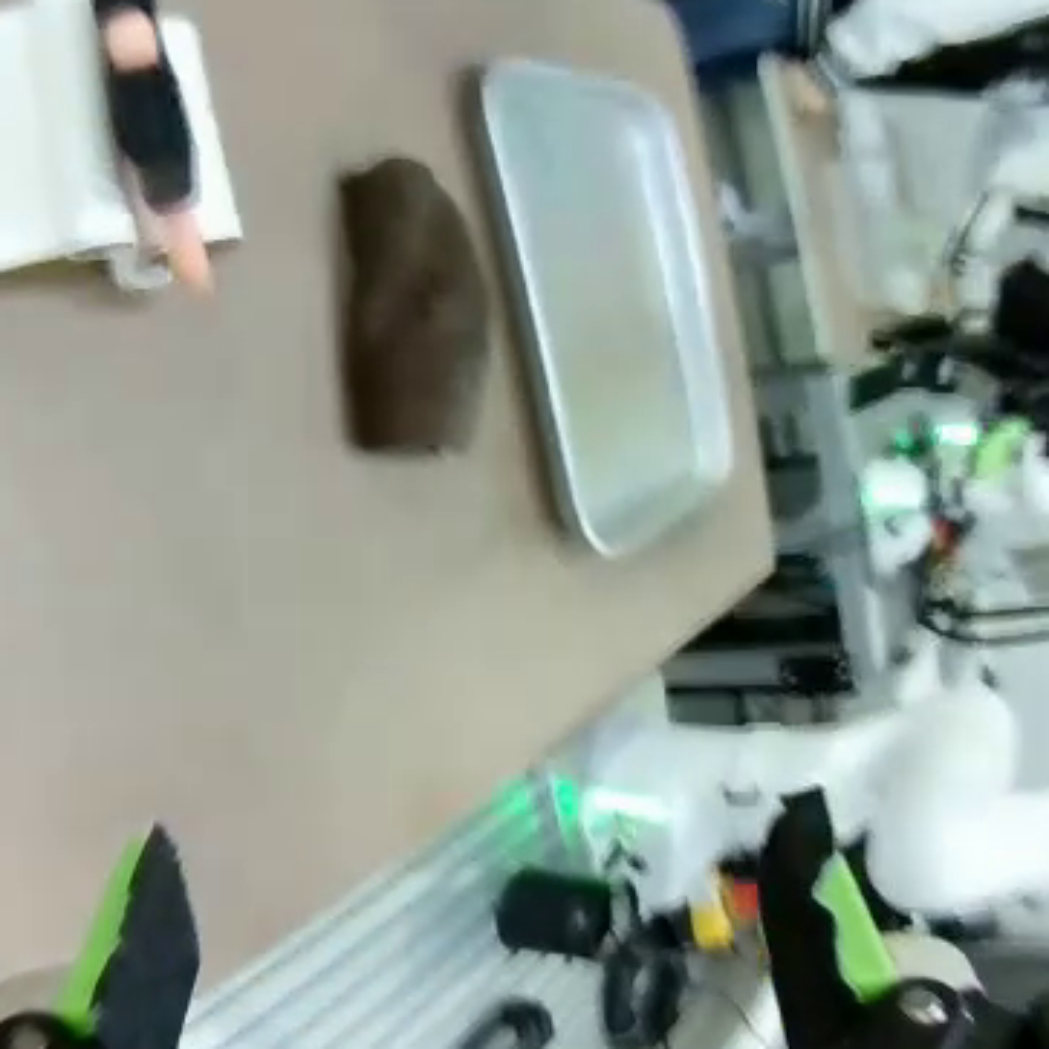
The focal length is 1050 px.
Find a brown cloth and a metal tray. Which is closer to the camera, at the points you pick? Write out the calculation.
Brown cloth: pixel (417, 339), depth ≈ 56.3 cm
Metal tray: pixel (590, 171), depth ≈ 79.7 cm
Depths: 56.3 < 79.7
Answer: brown cloth
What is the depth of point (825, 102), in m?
2.004
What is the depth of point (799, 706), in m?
2.076
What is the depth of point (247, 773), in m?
0.489
